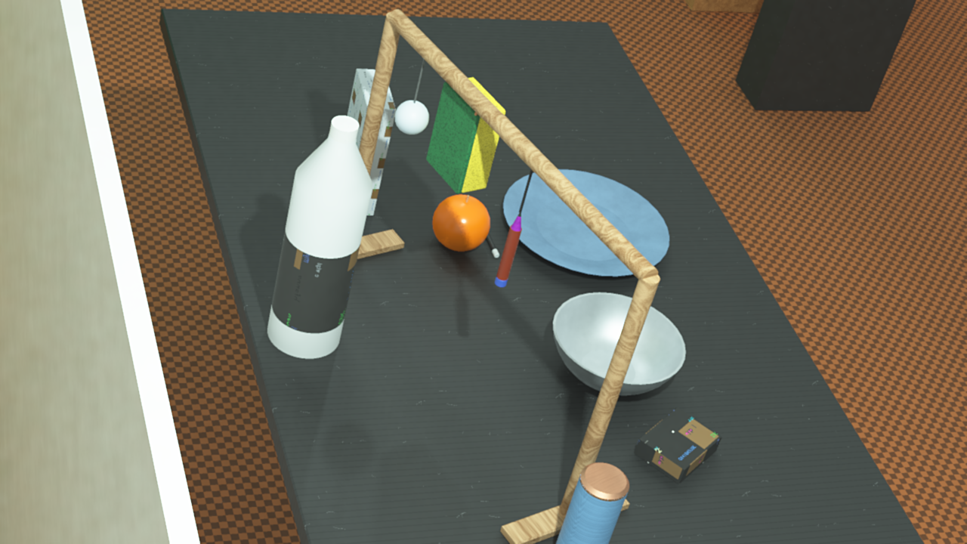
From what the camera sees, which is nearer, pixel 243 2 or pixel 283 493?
pixel 283 493

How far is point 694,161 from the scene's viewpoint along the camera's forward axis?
12.564ft

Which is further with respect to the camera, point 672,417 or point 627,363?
point 672,417

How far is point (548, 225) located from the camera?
2387 mm

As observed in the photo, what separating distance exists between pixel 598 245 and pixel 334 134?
0.57 m

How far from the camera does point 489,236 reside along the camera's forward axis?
2.33m

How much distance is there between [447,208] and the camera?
7.447ft

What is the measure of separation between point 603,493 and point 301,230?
1.503ft

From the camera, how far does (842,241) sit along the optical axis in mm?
3710

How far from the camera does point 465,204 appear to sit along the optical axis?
227.1cm

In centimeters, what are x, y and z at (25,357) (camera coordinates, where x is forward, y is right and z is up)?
(211.7, -55.4, -10.3)

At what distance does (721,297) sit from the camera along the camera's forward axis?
235.0cm

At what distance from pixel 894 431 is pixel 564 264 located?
3.940 feet

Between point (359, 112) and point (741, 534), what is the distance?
723mm

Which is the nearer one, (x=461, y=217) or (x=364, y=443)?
(x=364, y=443)

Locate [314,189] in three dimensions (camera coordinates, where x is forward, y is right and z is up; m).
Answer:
(1.939, -0.187, 0.092)

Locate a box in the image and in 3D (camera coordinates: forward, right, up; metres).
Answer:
[678, 445], at (2.064, 0.229, -0.205)

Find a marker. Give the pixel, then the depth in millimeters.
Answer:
(508, 252), 1934 millimeters

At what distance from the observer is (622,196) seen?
8.074ft
